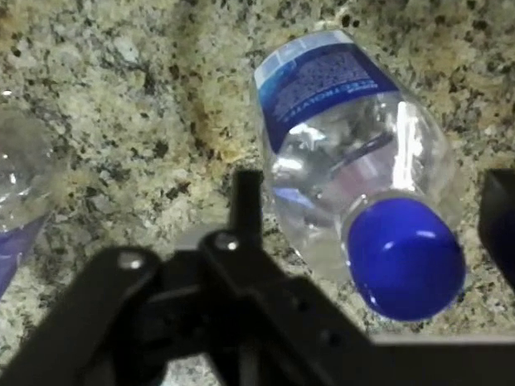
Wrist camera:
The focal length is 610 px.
### how wide is the blue cap at pixel (405, 250), more than 0.01 metres? True or false?
True

### Need depth of the blue cap at pixel (405, 250) from the camera. (Unit: m)
0.150 metres

